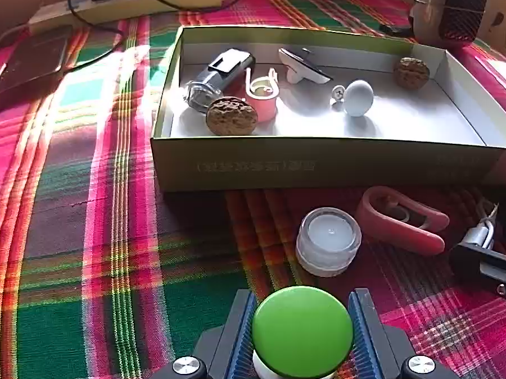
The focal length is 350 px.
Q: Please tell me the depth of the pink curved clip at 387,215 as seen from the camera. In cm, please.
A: 17.3 centimeters
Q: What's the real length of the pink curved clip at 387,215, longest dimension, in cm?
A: 4.6 centimeters
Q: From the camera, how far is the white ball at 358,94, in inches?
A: 8.9 inches
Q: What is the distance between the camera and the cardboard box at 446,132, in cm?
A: 25.3 centimeters
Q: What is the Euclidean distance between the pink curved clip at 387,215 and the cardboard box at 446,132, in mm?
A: 126 millimeters
